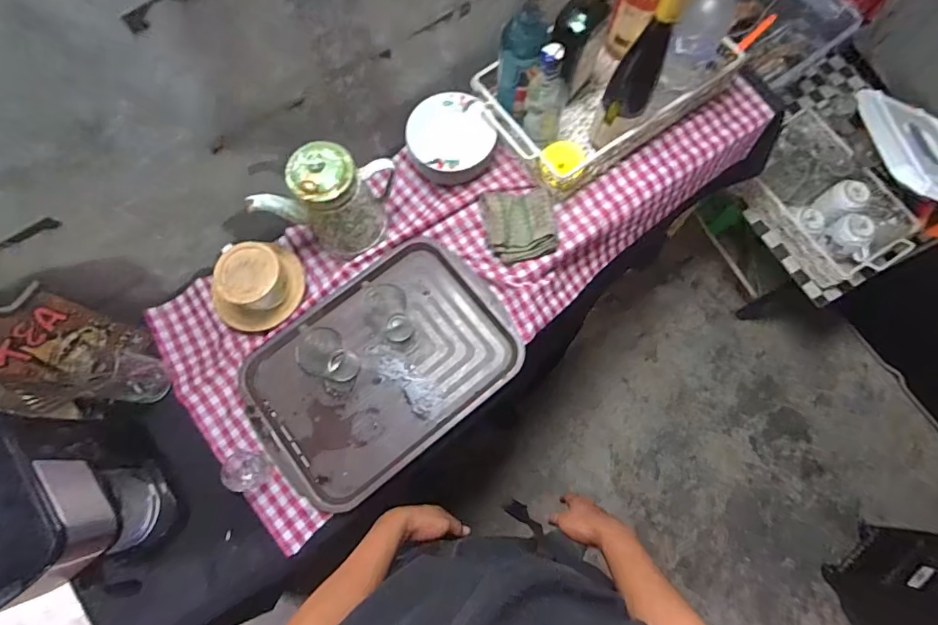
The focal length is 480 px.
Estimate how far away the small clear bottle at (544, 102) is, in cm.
76.9
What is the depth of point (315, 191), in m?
0.72
